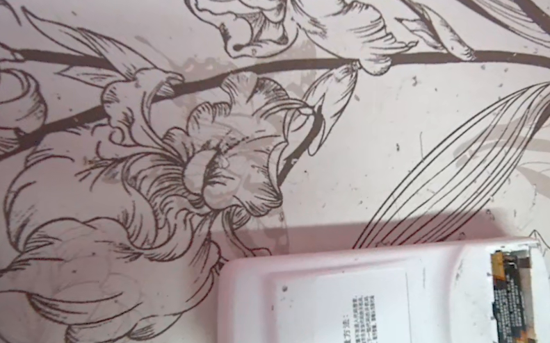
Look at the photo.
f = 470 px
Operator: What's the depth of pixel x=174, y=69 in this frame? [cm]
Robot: 16.7
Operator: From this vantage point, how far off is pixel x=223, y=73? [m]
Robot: 0.173
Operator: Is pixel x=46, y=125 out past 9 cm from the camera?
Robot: Yes
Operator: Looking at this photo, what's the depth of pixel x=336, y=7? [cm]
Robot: 19.5
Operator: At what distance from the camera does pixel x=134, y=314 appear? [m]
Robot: 0.150
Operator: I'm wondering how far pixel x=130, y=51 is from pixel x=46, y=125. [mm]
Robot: 34
